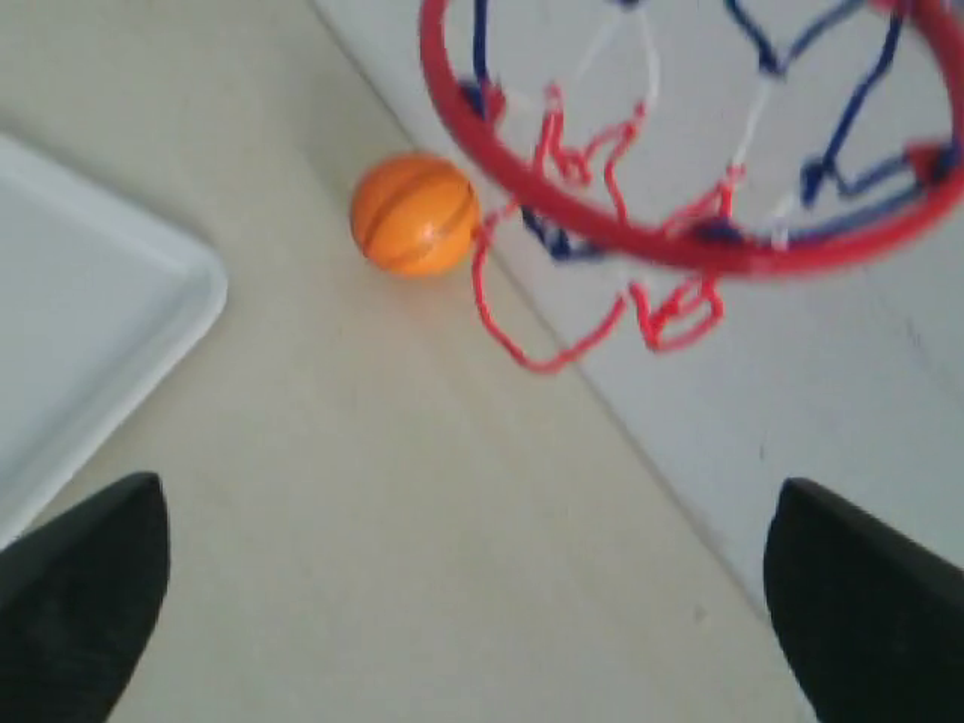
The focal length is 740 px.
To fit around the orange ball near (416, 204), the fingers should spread 5.8 centimeters.
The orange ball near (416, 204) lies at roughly 32.3 centimeters from the camera.
